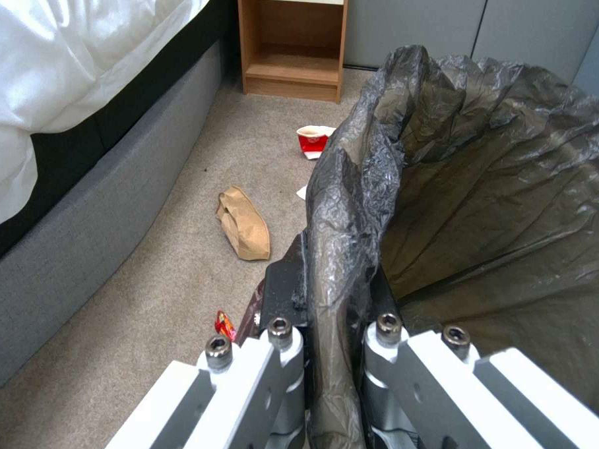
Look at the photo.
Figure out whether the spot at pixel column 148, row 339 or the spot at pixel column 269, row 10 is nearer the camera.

the spot at pixel column 148, row 339

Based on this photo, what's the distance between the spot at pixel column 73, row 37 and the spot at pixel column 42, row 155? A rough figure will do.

approximately 160 millimeters

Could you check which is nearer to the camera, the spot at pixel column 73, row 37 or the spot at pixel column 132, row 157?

the spot at pixel column 73, row 37

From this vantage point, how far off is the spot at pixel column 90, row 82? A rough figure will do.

approximately 563 millimeters

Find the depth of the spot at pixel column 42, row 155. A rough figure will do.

approximately 537 millimeters

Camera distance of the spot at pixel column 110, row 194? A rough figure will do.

approximately 688 millimeters

